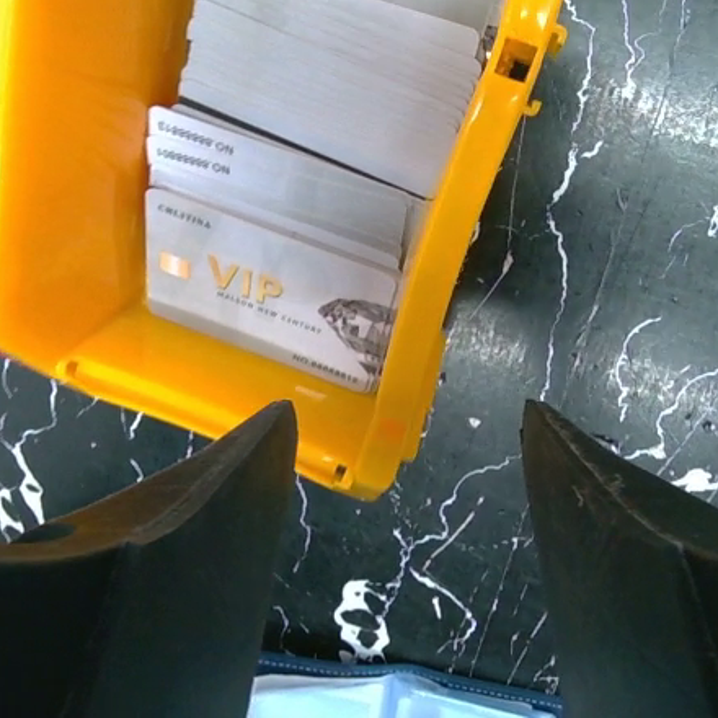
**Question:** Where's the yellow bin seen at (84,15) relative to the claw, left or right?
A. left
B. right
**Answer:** A. left

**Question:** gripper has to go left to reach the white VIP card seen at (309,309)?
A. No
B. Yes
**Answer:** B. Yes

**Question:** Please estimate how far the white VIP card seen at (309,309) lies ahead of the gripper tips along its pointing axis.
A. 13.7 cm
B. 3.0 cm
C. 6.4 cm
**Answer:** C. 6.4 cm

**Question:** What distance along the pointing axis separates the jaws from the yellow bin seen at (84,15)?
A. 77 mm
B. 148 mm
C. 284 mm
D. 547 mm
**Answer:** A. 77 mm

